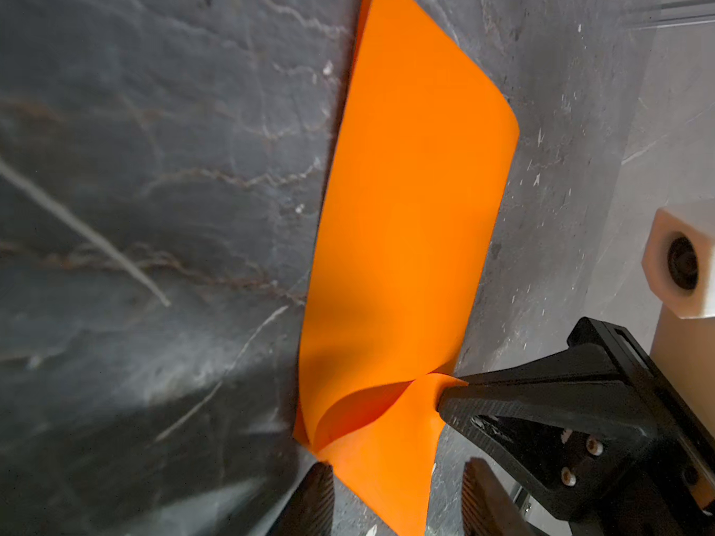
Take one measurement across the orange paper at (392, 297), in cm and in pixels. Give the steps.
Physical size ~ 13.6 cm
Edges: (352, 489), (448, 39)
Size in pixels = sqrt((448 - 352)**2 + (489 - 39)**2) = 460 px
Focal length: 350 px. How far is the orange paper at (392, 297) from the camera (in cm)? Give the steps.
Distance from the camera = focal length * physical size / size in pixels = 350 * 13.6 / 460 = 10.3 cm
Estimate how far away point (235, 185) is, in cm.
6.3
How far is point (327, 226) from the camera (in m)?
0.083
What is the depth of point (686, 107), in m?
0.605
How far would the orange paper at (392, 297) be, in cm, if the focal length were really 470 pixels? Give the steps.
Distance from the camera = focal length * physical size / size in pixels = 470 * 13.6 / 460 = 13.9 cm
